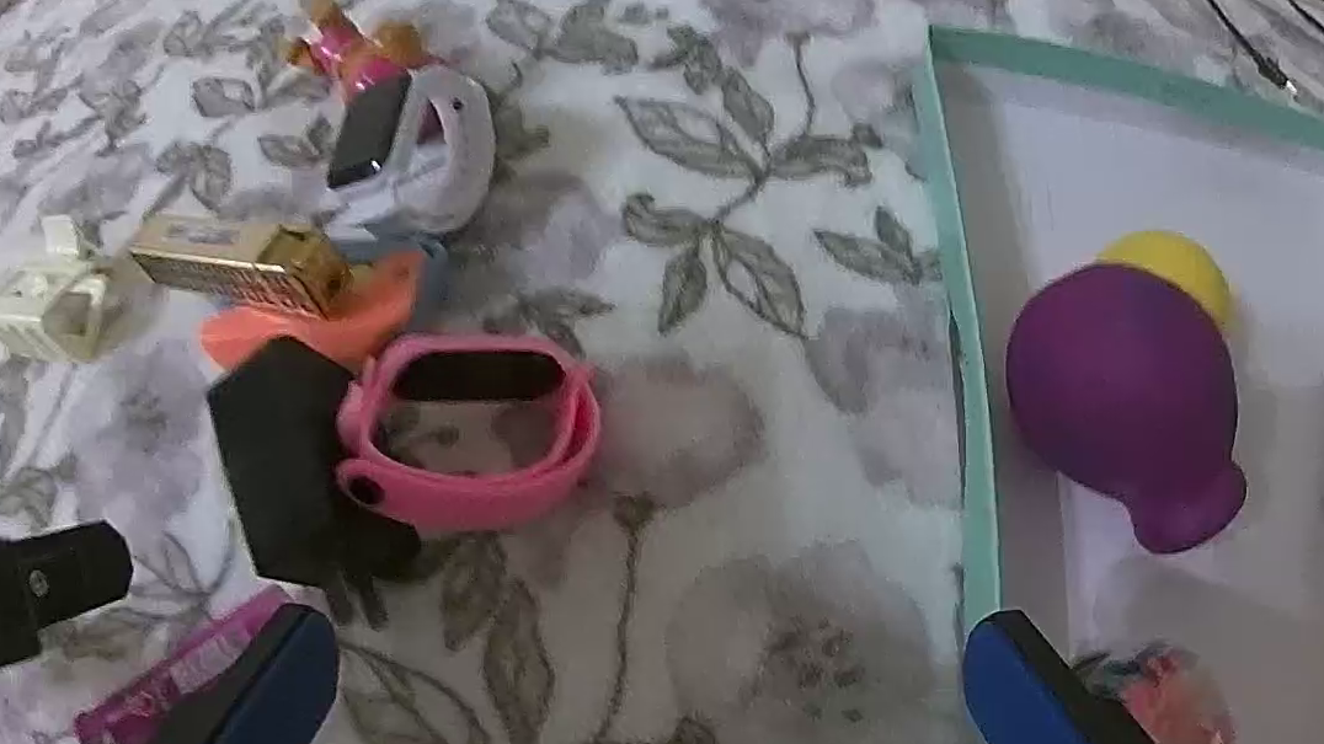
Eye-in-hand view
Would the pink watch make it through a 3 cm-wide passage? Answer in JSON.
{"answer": false}
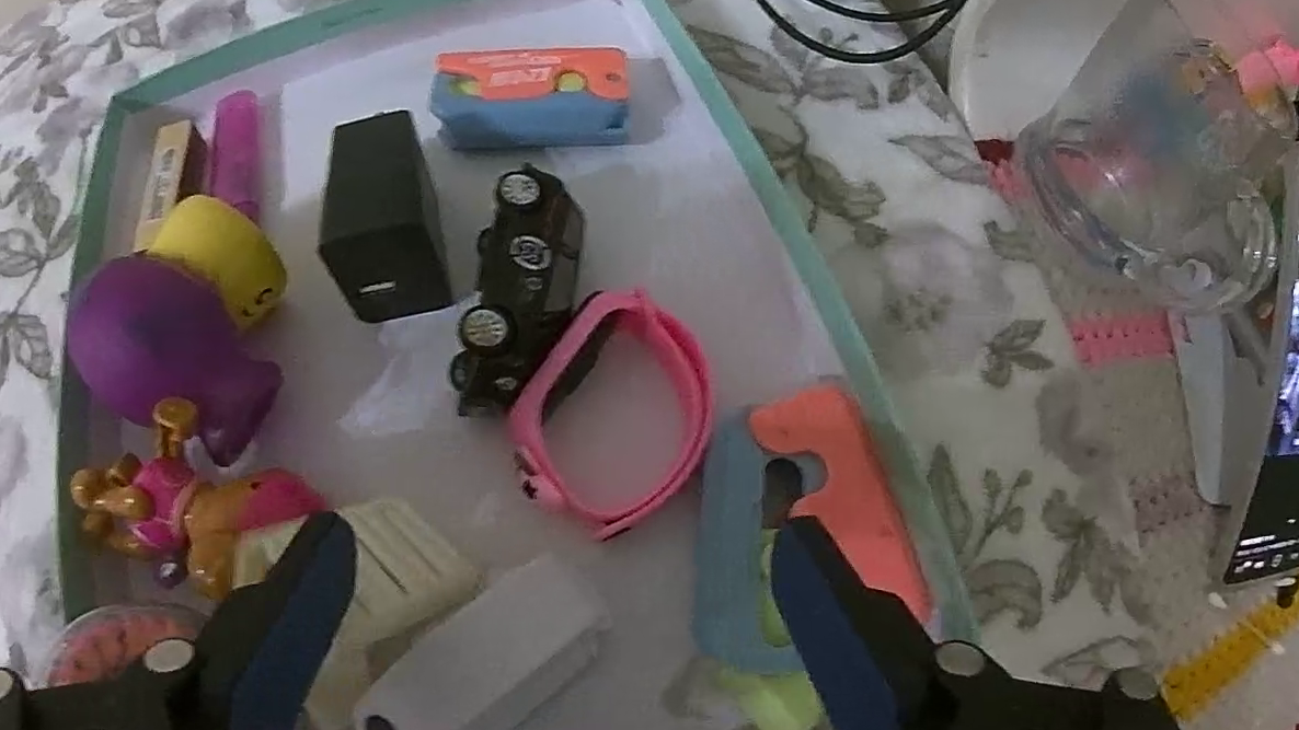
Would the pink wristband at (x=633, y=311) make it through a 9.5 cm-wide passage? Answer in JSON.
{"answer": true}
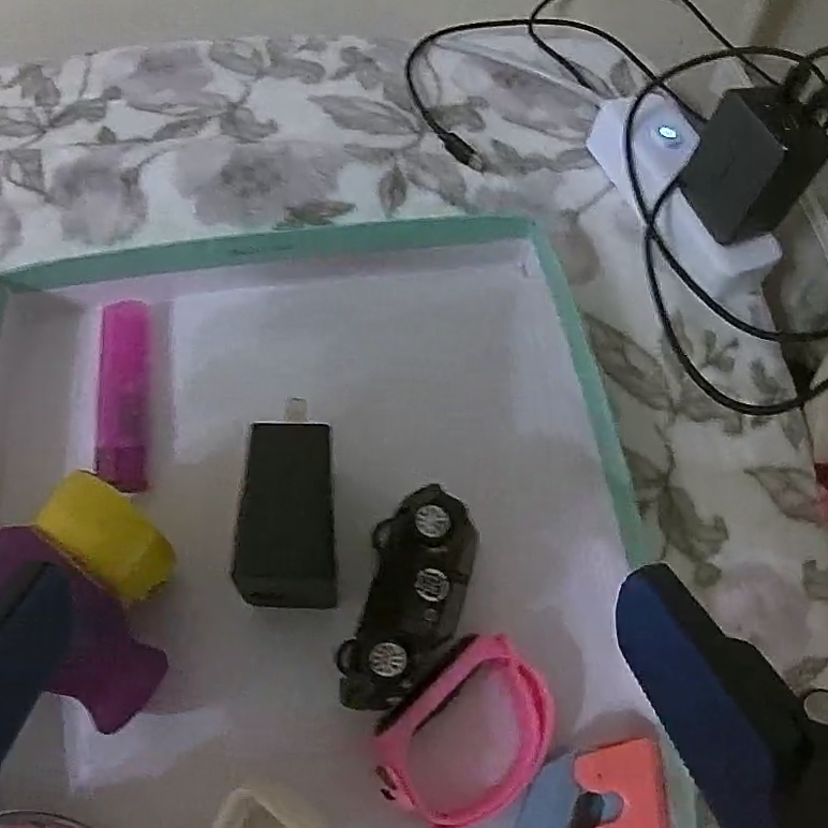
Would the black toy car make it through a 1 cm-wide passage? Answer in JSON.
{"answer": false}
